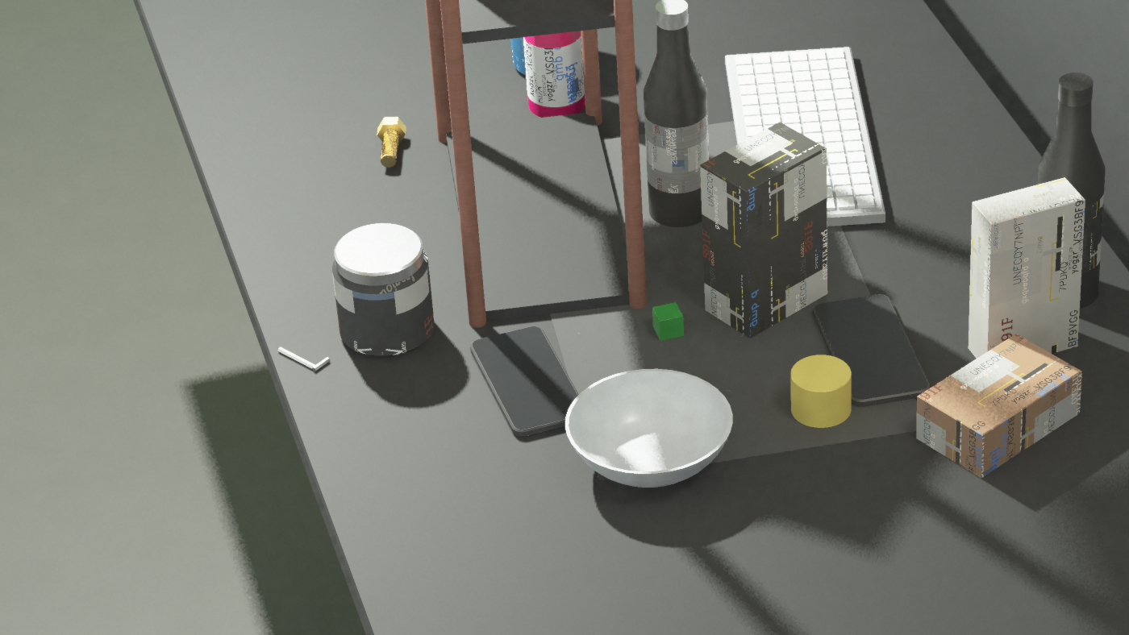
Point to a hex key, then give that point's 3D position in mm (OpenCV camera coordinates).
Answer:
[304, 361], at (-239, 40, 2963)

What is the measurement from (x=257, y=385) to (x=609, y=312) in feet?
3.79

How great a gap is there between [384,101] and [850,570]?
2.844 feet

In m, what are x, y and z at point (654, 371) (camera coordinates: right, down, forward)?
(0.080, 0.048, 2.857)

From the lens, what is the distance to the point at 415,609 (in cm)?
268.8

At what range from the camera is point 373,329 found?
2943 millimetres

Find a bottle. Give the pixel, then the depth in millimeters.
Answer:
[675,122], 3035 millimeters

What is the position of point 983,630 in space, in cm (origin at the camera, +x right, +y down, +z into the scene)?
(34.2, 25.6, 263.1)

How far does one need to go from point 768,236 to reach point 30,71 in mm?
2058

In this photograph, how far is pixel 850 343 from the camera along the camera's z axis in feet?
9.62

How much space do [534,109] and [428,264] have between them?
369 millimetres

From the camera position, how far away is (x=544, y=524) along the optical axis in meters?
2.77

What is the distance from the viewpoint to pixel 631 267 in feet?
9.78

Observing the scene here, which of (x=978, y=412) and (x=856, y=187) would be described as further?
(x=856, y=187)

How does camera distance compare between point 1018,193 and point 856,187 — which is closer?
point 1018,193

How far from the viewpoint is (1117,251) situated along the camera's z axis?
3366mm

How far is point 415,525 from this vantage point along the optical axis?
9.104ft

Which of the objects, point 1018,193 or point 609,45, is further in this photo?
point 609,45

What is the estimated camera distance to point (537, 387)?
2.91 metres
